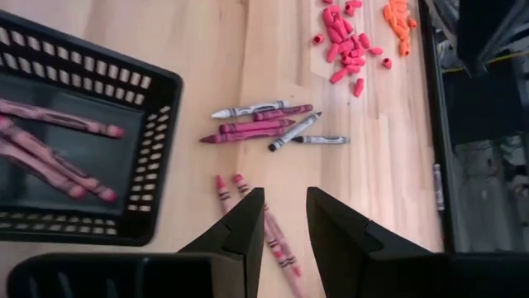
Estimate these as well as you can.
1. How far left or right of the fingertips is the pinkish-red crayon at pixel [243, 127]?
Left by 0.029 metres
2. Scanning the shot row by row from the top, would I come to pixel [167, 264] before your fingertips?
No
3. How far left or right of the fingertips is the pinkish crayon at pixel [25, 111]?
Left by 0.163 metres
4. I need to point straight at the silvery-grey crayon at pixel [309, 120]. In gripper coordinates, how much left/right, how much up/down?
Right by 0.044 metres / down by 0.021 metres
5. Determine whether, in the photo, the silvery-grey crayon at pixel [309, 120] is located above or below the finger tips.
Above
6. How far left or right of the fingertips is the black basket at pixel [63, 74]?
Left by 0.144 metres
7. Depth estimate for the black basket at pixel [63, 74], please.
0.177 metres
